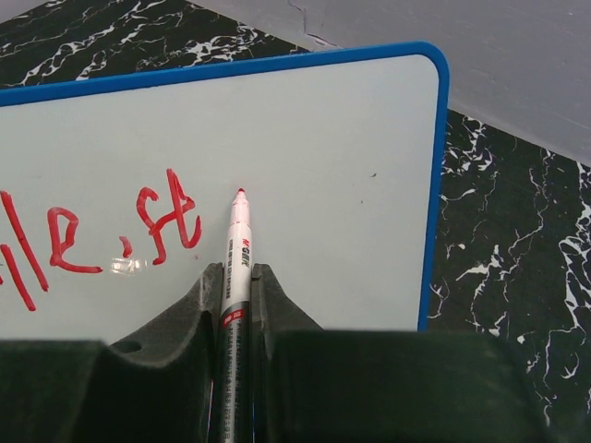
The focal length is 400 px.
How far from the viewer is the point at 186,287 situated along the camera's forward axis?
0.202 meters

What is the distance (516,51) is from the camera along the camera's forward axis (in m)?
0.452

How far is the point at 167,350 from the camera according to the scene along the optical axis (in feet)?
0.226

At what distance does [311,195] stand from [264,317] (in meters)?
0.120

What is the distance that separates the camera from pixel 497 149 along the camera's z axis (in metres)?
0.471

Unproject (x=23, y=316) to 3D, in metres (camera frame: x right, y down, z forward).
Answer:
(-0.128, 0.045, 0.176)

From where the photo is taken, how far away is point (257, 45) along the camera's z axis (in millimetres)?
537

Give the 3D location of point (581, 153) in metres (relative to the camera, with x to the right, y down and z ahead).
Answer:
(0.318, -0.076, 0.476)

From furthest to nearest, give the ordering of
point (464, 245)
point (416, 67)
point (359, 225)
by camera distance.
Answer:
point (464, 245) → point (359, 225) → point (416, 67)

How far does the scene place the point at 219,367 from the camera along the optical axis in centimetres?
10.6

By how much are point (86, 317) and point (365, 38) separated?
0.479m

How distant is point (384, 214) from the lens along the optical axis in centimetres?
22.4

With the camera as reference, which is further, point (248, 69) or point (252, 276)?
point (248, 69)

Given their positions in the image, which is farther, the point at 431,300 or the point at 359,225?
the point at 431,300

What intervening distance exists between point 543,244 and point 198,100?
366 millimetres

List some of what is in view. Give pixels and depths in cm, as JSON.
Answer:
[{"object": "white marker", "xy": [239, 250], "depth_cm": 14.5}]

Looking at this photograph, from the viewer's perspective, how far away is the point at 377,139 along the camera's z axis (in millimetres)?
205

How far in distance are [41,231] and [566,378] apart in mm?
374
